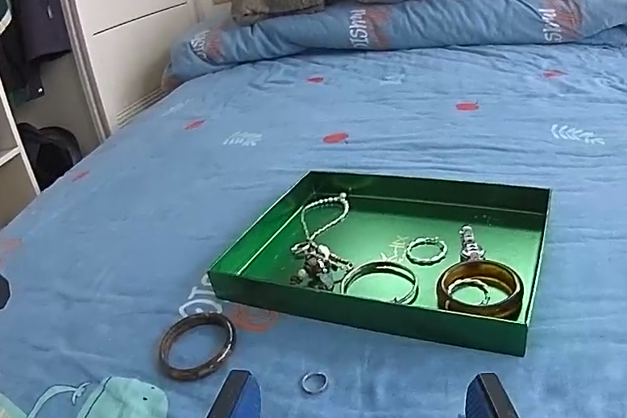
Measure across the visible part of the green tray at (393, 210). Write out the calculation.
Real size ~ 30.4 cm
Opposite edges: (252, 226), (538, 273)
Size in the image = sqrt((538 - 252)**2 + (273 - 226)**2) = 290 px
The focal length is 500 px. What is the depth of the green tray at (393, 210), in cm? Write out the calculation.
Depth = focal length * real size / size in the image = 500 * 30.4 / 290 = 52.4 cm
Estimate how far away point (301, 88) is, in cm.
110.1
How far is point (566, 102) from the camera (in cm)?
85.4
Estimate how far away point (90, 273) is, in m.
0.563
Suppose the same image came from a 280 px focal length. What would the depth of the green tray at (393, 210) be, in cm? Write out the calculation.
Depth = focal length * real size / size in the image = 280 * 30.4 / 290 = 29.4 cm
